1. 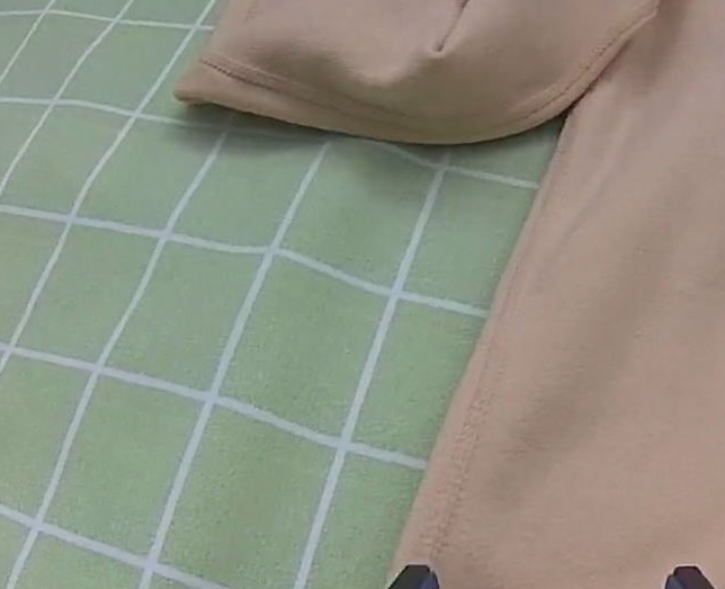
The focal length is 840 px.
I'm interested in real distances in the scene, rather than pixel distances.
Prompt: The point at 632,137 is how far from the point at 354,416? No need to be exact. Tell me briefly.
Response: approx 0.12m

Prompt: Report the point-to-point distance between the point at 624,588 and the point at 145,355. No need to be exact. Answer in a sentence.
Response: They're about 0.14m apart.

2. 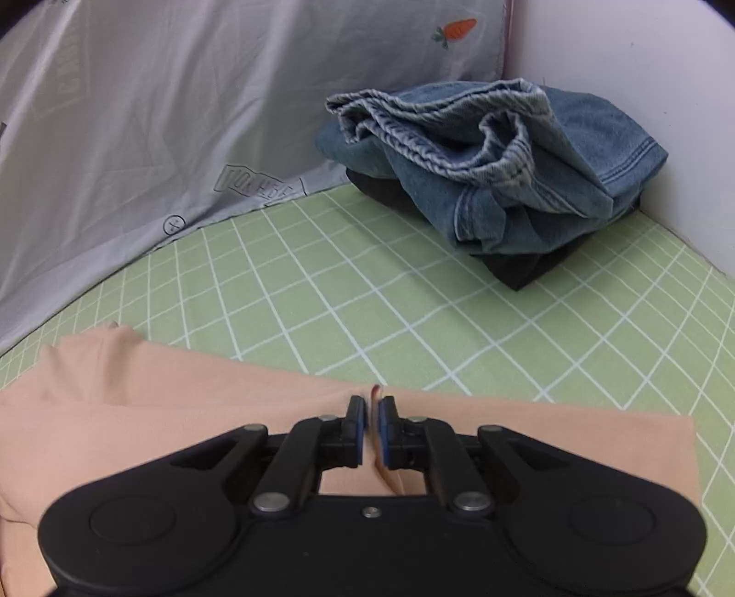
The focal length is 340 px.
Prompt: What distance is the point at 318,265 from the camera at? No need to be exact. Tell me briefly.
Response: Maybe 0.29m.

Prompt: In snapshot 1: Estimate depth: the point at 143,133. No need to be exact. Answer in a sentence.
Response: The point at 143,133 sits about 0.28m away.

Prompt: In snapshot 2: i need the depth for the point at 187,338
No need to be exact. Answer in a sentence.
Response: It's about 0.25m away.

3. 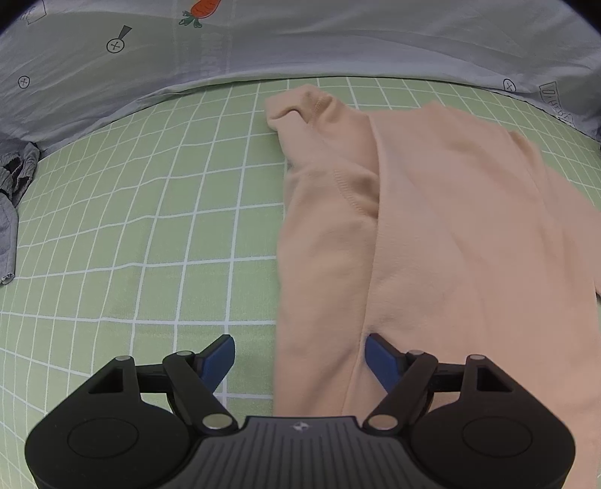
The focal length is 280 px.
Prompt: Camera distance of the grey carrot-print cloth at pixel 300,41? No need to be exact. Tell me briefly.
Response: 0.28m.

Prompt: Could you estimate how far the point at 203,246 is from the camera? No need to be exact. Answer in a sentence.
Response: The depth is 0.20m.

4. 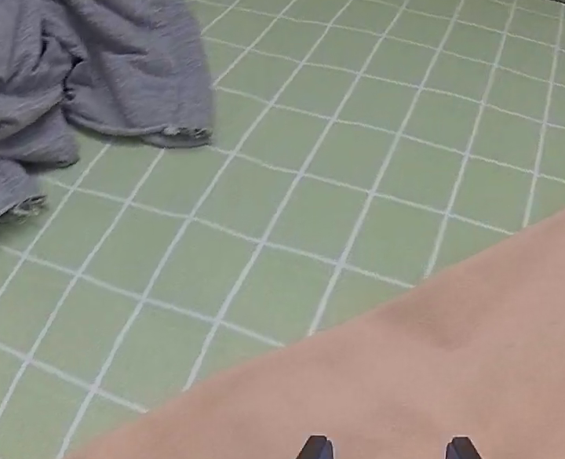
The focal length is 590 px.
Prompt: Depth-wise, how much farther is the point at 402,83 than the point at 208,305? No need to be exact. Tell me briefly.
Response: Approximately 0.09m.

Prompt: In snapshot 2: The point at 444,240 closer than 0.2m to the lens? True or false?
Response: False.

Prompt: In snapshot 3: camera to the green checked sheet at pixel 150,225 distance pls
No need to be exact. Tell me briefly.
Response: 0.22m.

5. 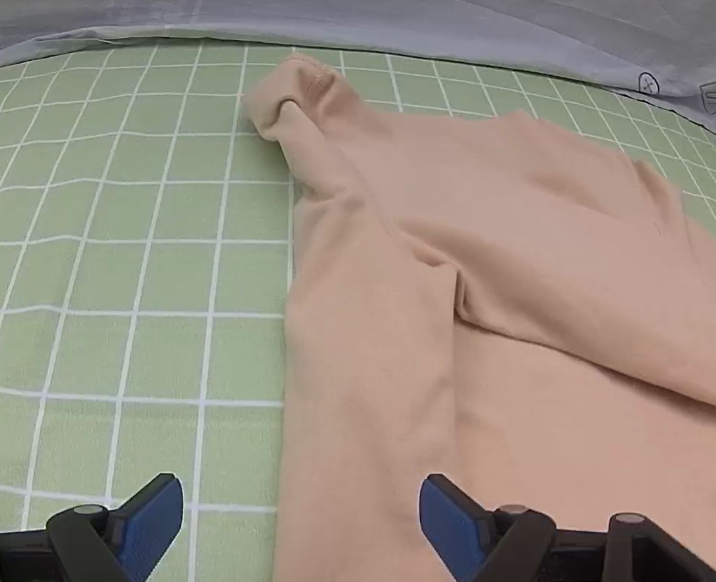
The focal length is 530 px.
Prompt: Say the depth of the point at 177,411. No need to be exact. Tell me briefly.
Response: Somewhere near 0.22m.

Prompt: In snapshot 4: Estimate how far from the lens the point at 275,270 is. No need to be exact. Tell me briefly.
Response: Roughly 0.26m.

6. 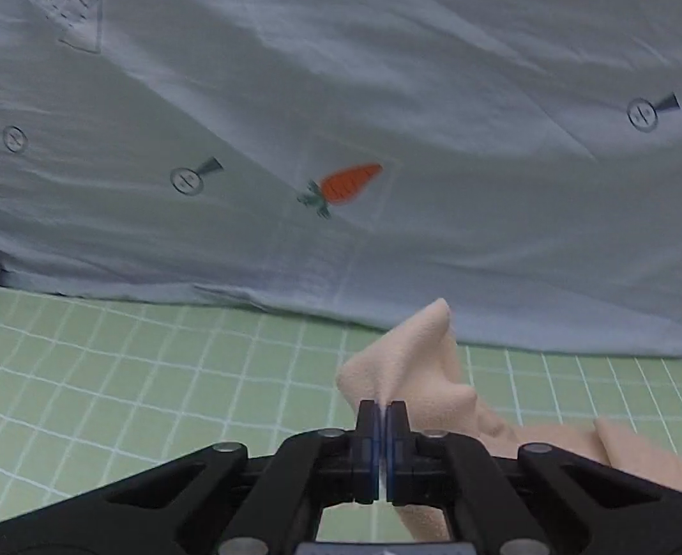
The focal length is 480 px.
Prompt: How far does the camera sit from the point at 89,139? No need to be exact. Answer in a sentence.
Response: It's 0.37m away.

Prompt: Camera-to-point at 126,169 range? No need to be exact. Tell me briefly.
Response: Roughly 0.39m from the viewpoint.

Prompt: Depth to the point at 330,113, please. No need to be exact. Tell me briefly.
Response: Depth: 0.36m.

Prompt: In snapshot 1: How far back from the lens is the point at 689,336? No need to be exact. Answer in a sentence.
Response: It's 0.22m away.

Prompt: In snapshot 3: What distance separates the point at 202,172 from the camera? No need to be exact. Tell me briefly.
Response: Roughly 0.24m from the viewpoint.

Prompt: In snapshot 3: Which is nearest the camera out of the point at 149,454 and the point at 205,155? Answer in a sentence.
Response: The nearer one is the point at 149,454.

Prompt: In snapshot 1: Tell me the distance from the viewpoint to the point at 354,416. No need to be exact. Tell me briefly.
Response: About 0.22m.

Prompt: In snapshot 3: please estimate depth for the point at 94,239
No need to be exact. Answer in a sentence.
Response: The camera is 0.22m from the point at 94,239.

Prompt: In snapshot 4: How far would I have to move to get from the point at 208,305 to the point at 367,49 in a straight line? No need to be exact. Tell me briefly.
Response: About 0.21m apart.

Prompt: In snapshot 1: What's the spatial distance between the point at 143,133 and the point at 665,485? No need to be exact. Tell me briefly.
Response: Somewhere around 0.20m.

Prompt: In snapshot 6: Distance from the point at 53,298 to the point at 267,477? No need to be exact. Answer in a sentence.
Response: My estimate is 0.44m.

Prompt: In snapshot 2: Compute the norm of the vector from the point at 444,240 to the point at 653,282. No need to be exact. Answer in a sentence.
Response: It comes to 0.21m.

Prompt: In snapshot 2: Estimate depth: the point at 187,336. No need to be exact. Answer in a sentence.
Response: I'd say 0.25m.

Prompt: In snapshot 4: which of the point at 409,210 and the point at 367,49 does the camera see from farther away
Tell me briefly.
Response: The point at 367,49, I'd say.

